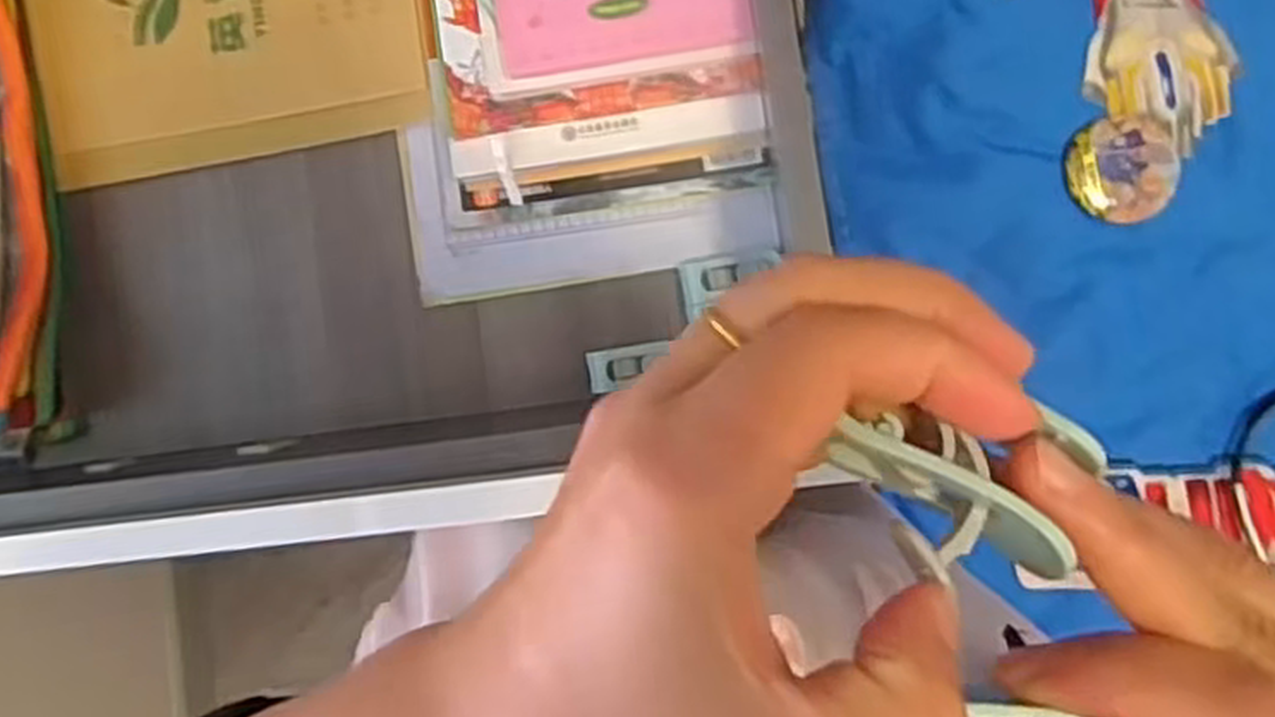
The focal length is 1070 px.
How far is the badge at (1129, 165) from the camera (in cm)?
72.3
